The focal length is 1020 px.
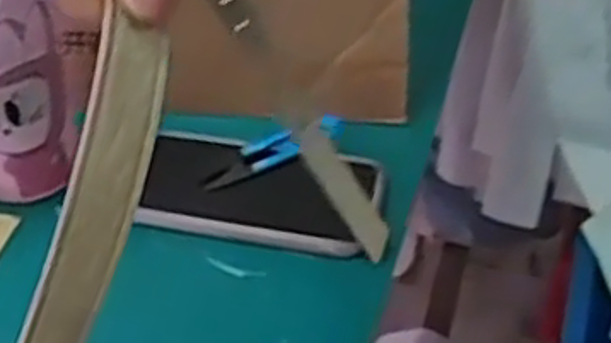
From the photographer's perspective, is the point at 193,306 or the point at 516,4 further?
the point at 516,4

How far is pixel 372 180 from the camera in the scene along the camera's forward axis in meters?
0.686

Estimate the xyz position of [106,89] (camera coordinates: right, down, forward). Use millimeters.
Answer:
(-51, -21, 256)

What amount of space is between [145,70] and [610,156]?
89.4 centimetres

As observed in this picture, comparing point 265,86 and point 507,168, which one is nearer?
point 265,86

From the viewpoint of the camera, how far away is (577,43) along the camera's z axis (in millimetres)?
1025

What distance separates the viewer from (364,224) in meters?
0.643

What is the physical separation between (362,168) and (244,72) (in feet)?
0.352

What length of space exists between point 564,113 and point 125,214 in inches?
34.47

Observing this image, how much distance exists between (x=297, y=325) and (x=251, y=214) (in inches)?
3.48

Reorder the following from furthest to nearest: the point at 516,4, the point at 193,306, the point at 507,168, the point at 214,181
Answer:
the point at 507,168 → the point at 516,4 → the point at 214,181 → the point at 193,306

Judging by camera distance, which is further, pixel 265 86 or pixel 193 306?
pixel 265 86

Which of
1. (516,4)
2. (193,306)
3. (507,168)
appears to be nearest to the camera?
(193,306)

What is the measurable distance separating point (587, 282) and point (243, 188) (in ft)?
1.685

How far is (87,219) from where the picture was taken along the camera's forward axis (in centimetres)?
26.4

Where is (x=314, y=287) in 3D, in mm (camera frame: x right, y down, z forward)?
(5, 71, 637)

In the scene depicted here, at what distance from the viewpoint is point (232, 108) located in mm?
744

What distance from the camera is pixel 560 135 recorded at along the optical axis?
1.096 meters

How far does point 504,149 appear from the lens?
43.18 inches

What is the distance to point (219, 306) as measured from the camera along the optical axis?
626 millimetres

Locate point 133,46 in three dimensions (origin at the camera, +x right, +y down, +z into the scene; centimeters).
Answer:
(-4.5, -3.2, 26.1)

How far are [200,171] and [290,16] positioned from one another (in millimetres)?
139

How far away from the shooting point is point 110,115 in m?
0.257
